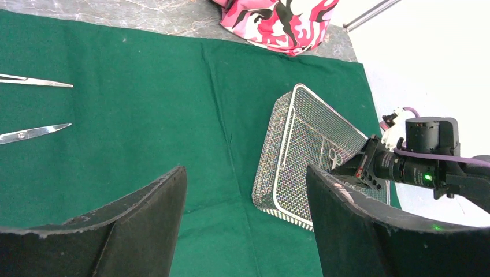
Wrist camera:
(1) How much reach is still needed along the approach axis to get level with the scissors @ [22, 135] (inches)? Tell me briefly.
Solution: I'd say 3.9in.
(2) How far does the hand need to go straight ahead to be even with the tweezers @ [11, 79] (inches)? Tell me briefly.
Solution: Roughly 6.0in ahead of the tips.
(3) You're trying to reach the tweezers @ [11, 79]. Move left or right? Tell me briefly.
Solution: Left, no doubt.
(4) Looking at the image, how far left or right of the fingertips is the scissors @ [22, 135] (inches)? Tell me briefly.
Solution: That's 9.8in to the left.
